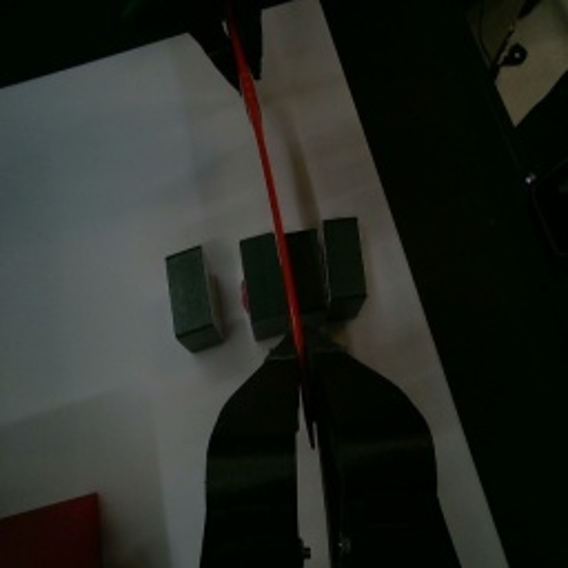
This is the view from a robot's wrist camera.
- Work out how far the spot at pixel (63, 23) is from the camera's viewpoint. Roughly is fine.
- 0.27 meters.
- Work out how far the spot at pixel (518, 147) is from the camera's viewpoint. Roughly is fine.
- 0.22 meters.
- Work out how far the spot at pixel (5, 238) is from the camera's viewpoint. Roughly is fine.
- 0.22 meters.
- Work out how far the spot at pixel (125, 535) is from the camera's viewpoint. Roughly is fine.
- 0.17 meters.
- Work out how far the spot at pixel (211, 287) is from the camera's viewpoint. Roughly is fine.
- 0.18 meters.
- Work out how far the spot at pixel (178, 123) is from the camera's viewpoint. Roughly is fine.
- 0.24 meters.
